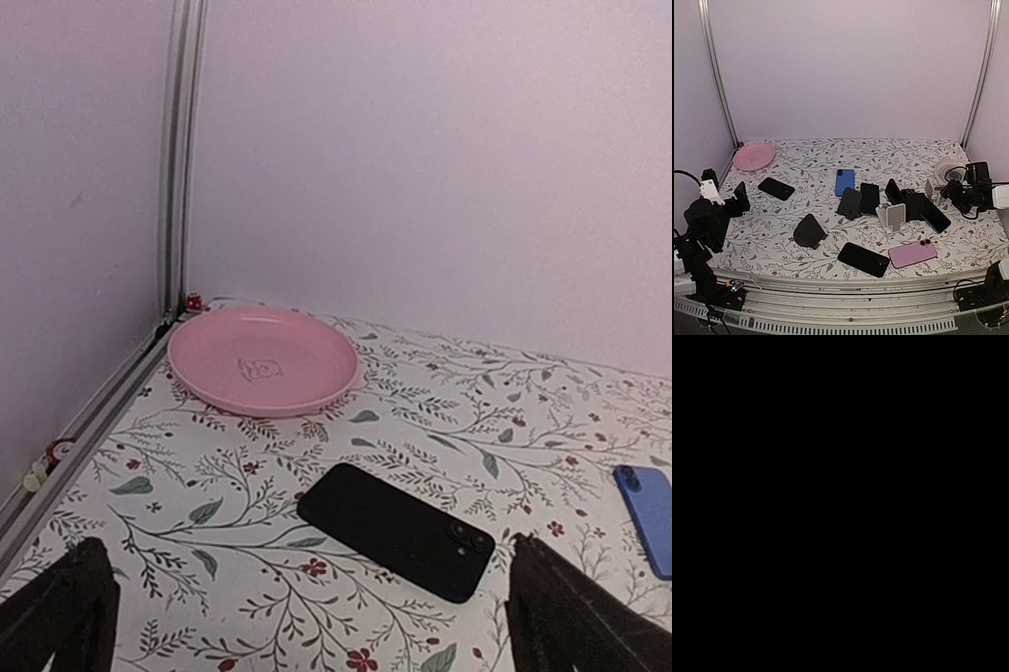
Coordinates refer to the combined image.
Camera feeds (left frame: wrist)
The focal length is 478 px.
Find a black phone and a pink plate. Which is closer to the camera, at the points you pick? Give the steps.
Black phone: at (397, 530), depth ≈ 33.1 cm
Pink plate: at (262, 358), depth ≈ 51.8 cm
Depths: 33.1 < 51.8
Closer to the camera: black phone
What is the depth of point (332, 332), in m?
0.55
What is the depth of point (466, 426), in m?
0.46
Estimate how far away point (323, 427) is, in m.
0.44
